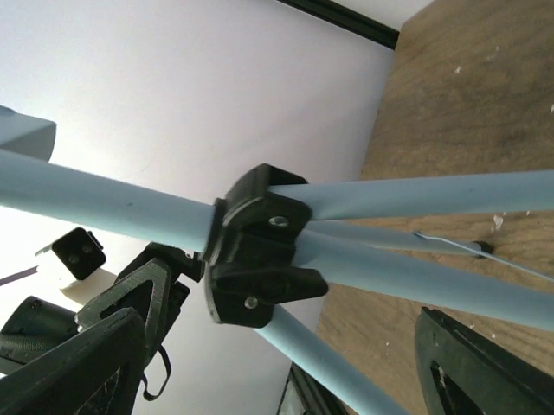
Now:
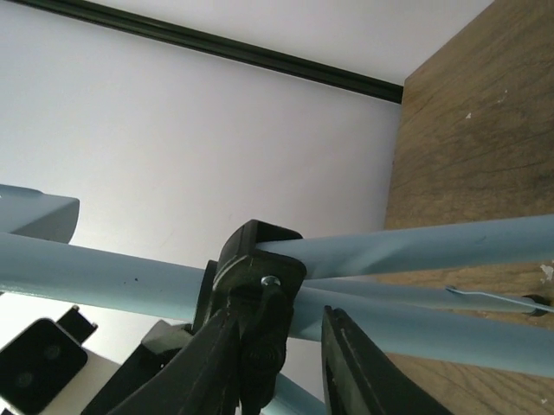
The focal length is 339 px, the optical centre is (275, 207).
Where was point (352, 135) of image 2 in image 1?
[342, 77]
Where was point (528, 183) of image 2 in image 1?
[498, 142]
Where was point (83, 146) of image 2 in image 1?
[59, 58]
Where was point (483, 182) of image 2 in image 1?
[459, 137]
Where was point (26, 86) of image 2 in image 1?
out of view
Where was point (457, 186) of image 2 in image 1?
[435, 139]
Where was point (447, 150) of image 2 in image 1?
[432, 102]
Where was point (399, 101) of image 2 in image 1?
[393, 47]
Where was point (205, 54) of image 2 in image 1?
out of view
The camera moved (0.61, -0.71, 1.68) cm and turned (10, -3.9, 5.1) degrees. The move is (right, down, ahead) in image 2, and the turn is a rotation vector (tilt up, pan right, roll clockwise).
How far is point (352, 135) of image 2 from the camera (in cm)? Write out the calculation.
In image 1: (342, 77)
Lens distortion: small
Corrected for the turn = (342, 77) rotated by (-10, 3.9, -5.1) degrees = (353, 134)
Shift in x = 353 - 352 = 1 px, too small to triangulate
Depth ≈ 74.7 cm
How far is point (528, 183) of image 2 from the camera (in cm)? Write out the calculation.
In image 1: (498, 142)
Lens distortion: small
Corrected for the turn = (498, 142) rotated by (-10, 3.9, -5.1) degrees = (522, 179)
Shift in x = 522 - 528 = -6 px, too small to triangulate
Depth ≈ 35.6 cm
